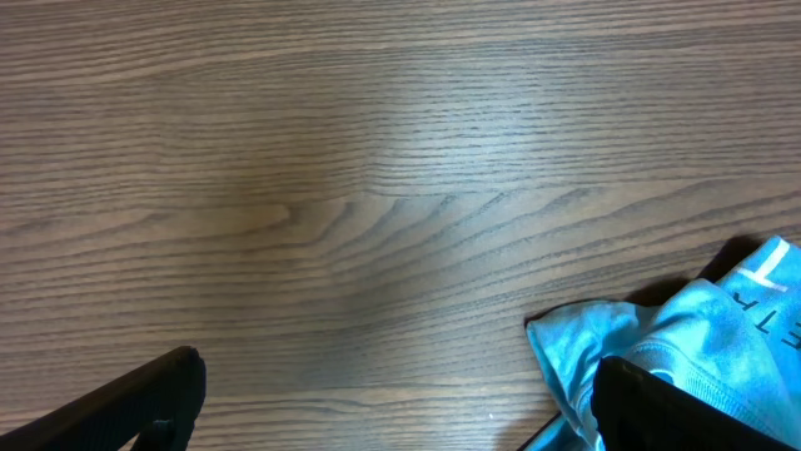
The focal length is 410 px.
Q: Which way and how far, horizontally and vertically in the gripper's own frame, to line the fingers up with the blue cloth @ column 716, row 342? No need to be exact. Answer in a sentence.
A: Aligning the claw with the blue cloth @ column 716, row 342 in gripper coordinates takes 0.18 meters to the right and 0.09 meters down.
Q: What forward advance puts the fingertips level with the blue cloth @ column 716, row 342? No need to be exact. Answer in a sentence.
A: In the pointing direction, the distance still to close between the jaws and the blue cloth is 0.11 meters.
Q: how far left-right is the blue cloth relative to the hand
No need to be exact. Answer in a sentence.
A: The left/right gap between the gripper fingers and the blue cloth measures 0.18 meters to the right.
